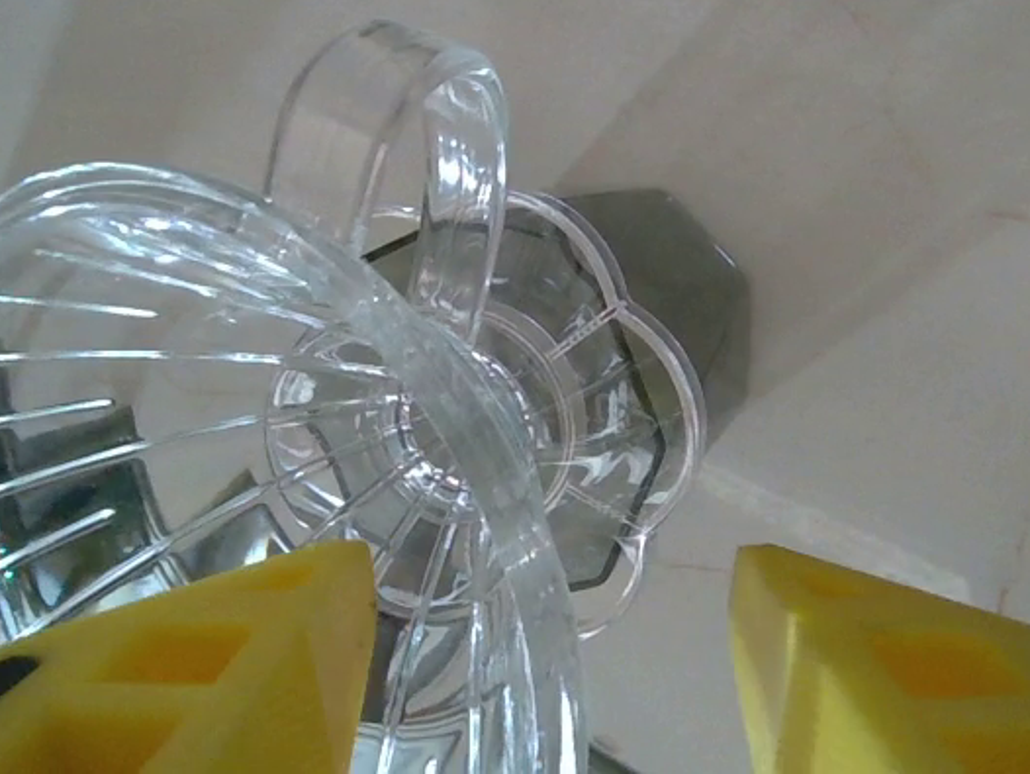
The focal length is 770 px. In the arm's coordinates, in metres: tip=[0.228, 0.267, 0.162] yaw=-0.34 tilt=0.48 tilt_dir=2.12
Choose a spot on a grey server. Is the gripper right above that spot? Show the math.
Grey server: at (694, 304)
Spot straight below the gripper: (740, 340)
Error right in the image: about -0.014 m
Error up in the image: about 0.010 m
Image right, in the arm's axes = (cos(yaw), sin(yaw)) = (cos(-0.34), sin(-0.34)) = (0.943, -0.333)
Image up, in the arm's axes = (-sin(yaw), cos(yaw)) = (0.333, 0.943)
Move = error right * image right + error up * image up = -0.014 * (0.943, -0.333) + 0.010 * (0.333, 0.943) = (-0.010, 0.014) m
Goal = tip + move = (0.228, 0.267) + (-0.010, 0.014) = (0.218, 0.281) m
Length of the move = sqrt((-0.010)^2 + 0.014^2) = 0.017 m
Lined up (within 0.02 m)? 0.017 < 0.02, so yes
